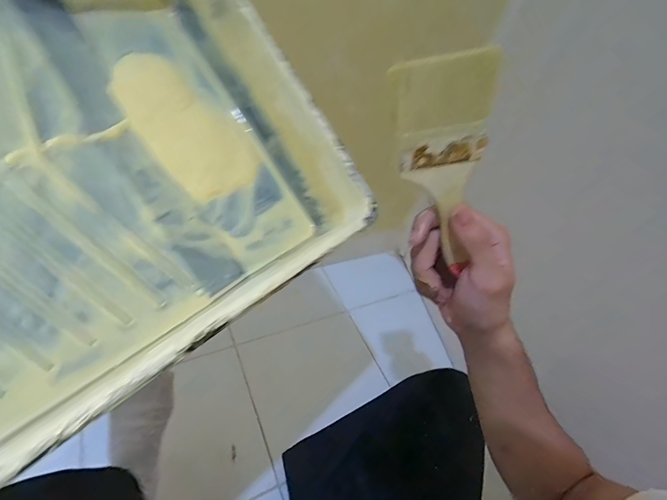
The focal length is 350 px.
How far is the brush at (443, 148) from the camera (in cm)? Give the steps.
Opposite edges: (491, 46), (456, 277)
Real span across the line of sight: about 15.7 cm
Apparent span = sqrt((491 - 456)^2 + (277 - 46)^2) = 234 px
Depth = focal length * real span / apparent span = 350 * 15.7 / 234 = 23.5 cm
